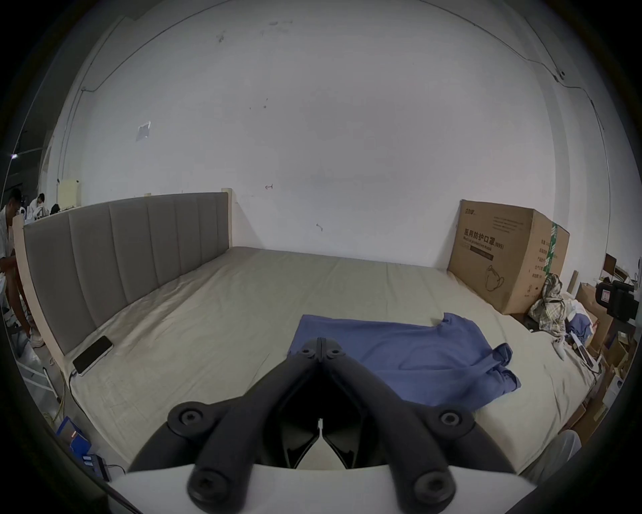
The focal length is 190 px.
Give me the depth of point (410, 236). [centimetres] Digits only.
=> 112.4
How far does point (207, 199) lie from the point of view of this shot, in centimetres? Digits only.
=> 85.3
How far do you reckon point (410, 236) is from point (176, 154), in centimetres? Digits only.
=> 182.6
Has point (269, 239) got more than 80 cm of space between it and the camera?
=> yes
